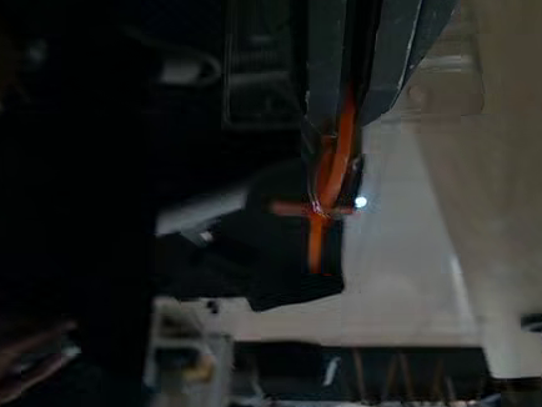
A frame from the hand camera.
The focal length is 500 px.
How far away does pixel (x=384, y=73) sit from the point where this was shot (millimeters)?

About 80 millimeters from the camera.

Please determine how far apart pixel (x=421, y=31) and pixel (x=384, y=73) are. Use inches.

0.4 inches

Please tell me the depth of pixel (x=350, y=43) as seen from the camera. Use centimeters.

7.6 centimeters or so.

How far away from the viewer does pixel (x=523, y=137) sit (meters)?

Looks like 0.309 meters.

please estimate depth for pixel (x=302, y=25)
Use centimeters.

Pixel (x=302, y=25) sits about 7.3 centimeters away.

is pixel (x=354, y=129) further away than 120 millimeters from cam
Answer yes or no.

no

